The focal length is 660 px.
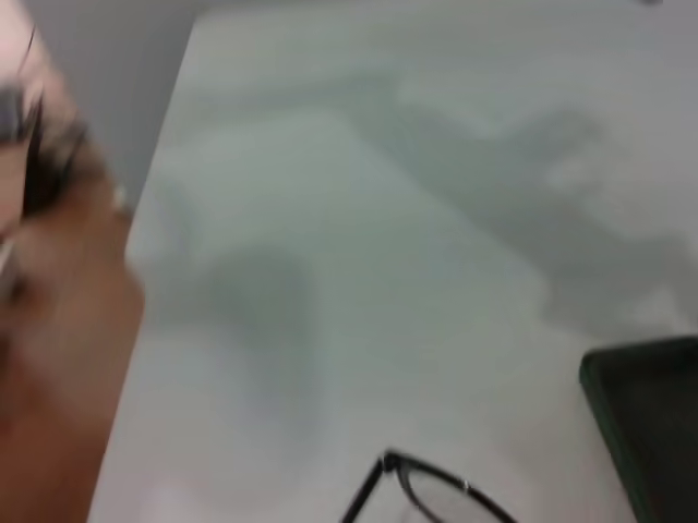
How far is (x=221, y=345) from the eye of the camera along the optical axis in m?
0.369

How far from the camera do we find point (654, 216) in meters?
0.399

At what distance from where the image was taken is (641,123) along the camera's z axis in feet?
1.498

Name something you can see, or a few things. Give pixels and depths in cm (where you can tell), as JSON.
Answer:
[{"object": "case", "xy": [649, 426], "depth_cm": 30.9}, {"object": "glasses", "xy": [431, 494]}]

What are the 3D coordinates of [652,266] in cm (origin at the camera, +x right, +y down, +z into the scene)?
(16.7, 0.2, 37.5)

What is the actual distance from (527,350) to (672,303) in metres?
0.084

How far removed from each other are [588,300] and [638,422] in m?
0.076

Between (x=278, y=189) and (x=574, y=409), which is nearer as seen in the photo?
(x=574, y=409)

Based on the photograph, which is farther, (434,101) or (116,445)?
(434,101)

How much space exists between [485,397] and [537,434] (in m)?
0.030

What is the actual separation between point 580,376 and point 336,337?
0.421 ft

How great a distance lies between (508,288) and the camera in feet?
1.233

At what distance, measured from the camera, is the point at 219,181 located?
1.505ft

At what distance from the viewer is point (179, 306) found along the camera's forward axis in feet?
1.279

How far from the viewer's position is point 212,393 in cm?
34.9

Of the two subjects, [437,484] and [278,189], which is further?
[278,189]

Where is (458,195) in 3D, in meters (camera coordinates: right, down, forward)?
(0.066, -0.044, 0.428)

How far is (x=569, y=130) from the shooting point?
45.9cm
